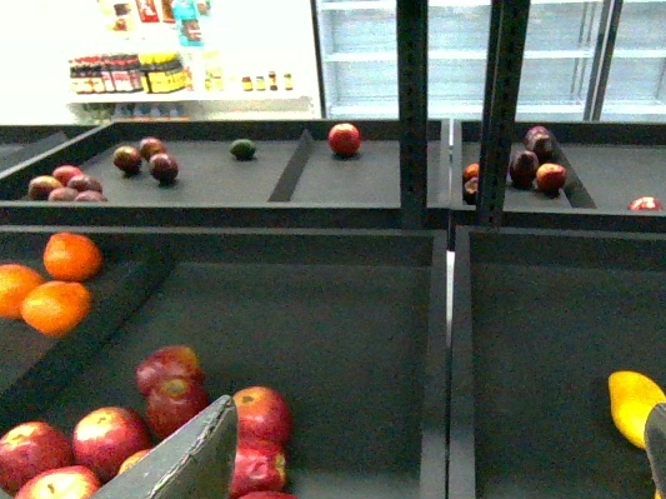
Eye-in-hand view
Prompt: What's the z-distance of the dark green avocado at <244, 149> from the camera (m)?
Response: The dark green avocado at <244, 149> has a depth from the camera of 1.488 m.

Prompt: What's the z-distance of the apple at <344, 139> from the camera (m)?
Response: The apple at <344, 139> has a depth from the camera of 1.491 m.

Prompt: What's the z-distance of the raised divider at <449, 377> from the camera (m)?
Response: The raised divider at <449, 377> has a depth from the camera of 0.664 m.

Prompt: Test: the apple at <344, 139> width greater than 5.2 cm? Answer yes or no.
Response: Yes

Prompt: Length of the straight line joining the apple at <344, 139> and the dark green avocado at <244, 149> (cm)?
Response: The actual distance between the apple at <344, 139> and the dark green avocado at <244, 149> is close to 30.2 cm.

